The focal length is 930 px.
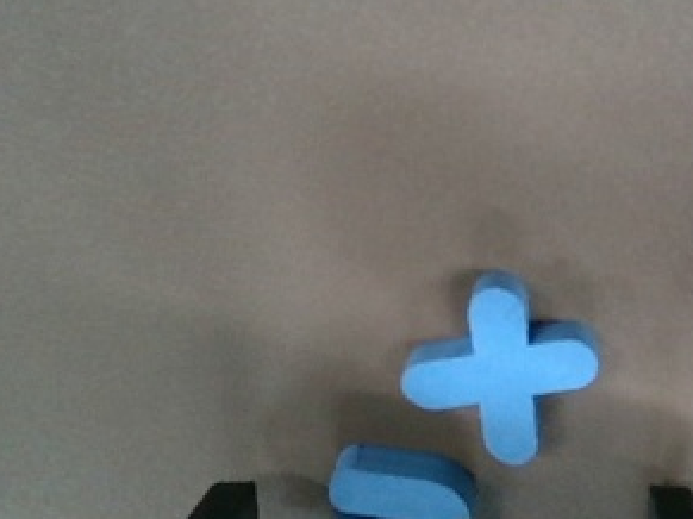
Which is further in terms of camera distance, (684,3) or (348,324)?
(348,324)

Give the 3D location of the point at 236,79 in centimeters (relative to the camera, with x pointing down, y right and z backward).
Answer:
(-2.6, -1.6, -13.9)

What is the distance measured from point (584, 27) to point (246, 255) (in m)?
0.063

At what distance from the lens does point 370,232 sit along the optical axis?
14.3cm

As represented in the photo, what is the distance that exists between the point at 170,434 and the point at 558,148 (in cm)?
8.2

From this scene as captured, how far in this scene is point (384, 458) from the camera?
0.508 ft

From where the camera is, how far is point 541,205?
135mm

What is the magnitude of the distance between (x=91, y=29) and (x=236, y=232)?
0.036 metres

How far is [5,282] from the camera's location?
0.525 ft

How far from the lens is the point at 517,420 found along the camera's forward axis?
0.141 metres

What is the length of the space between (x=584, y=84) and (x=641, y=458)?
0.063 m

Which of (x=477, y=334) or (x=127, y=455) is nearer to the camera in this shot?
(x=477, y=334)

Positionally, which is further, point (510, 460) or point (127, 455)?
point (127, 455)

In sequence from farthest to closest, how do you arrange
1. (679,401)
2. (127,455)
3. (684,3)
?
1. (127,455)
2. (679,401)
3. (684,3)

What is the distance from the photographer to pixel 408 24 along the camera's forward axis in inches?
5.12

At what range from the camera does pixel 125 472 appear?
169 mm

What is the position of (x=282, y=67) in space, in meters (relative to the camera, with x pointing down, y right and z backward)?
(-0.028, -0.009, -0.137)

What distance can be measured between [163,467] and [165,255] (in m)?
0.039

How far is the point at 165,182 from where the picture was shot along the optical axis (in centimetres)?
14.7

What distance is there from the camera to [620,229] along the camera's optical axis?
13.4 cm

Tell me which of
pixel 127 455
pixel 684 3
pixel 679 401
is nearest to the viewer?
pixel 684 3

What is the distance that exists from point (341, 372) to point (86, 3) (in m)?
0.068

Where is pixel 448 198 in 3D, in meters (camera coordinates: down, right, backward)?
(-0.009, 0.016, -0.138)
